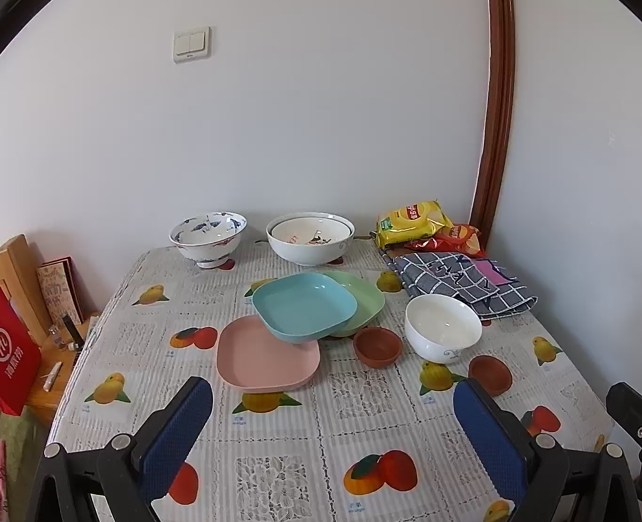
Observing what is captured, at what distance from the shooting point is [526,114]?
565 millimetres

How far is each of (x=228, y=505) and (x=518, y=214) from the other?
885mm

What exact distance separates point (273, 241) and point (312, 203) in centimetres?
20.1

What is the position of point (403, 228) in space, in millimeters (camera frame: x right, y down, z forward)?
(193, -79, 662)

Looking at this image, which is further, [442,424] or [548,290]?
[548,290]

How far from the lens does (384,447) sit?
0.911 ft

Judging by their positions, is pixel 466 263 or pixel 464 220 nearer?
pixel 466 263

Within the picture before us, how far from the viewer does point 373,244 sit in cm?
74.3

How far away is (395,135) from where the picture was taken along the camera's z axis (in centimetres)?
69.4

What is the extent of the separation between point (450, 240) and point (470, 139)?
1.120 ft

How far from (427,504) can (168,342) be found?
17.32 inches

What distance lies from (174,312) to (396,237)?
508 millimetres

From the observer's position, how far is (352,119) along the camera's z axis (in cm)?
66.3

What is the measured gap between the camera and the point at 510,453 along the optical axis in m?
0.057

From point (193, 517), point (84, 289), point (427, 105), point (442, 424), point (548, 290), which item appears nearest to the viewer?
point (193, 517)

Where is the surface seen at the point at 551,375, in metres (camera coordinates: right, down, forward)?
(0.394, 0.181, 0.347)

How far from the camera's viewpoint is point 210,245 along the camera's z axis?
0.555 metres

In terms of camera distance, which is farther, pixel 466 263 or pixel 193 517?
pixel 466 263

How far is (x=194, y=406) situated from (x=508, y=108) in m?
0.918

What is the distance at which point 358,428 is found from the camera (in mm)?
301

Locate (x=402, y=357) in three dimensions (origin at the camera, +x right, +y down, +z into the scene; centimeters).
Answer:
(12.3, 14.3, 40.8)

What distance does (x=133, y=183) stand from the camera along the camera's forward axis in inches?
25.01

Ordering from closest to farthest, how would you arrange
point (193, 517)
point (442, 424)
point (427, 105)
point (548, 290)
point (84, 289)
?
1. point (193, 517)
2. point (442, 424)
3. point (548, 290)
4. point (427, 105)
5. point (84, 289)
